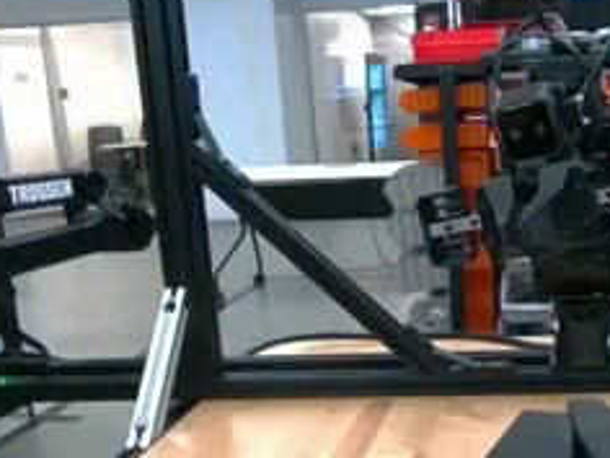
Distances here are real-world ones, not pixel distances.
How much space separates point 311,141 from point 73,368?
4.400 meters

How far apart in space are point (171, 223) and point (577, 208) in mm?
375

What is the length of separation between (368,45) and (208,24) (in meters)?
0.951

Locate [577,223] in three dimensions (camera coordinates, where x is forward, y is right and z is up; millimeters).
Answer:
(552, 186, 4)

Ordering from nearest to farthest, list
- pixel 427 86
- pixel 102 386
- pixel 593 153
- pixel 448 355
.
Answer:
pixel 593 153, pixel 448 355, pixel 102 386, pixel 427 86

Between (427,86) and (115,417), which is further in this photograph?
(427,86)

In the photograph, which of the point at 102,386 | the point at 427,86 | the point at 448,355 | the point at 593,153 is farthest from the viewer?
the point at 427,86

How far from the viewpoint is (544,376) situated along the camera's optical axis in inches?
28.05

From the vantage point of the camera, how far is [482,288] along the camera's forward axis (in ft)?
8.370

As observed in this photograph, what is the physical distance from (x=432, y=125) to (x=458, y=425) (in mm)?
2025

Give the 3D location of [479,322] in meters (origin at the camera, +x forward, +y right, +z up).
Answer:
(2.580, 0.549, -0.291)

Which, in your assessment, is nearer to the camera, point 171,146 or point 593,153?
point 593,153

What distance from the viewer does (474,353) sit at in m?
0.782

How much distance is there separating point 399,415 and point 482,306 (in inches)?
75.54

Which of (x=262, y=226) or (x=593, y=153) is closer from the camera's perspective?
(x=593, y=153)

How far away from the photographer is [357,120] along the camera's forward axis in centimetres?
518.1

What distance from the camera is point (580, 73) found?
24.71 inches

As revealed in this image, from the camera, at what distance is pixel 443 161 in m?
2.608

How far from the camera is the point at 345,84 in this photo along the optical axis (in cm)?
517.6

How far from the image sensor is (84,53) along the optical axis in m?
5.284

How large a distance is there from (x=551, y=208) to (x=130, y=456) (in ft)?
1.259

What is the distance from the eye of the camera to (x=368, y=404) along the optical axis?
0.741 m

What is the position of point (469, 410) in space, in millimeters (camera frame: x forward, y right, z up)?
(697, 140, -154)
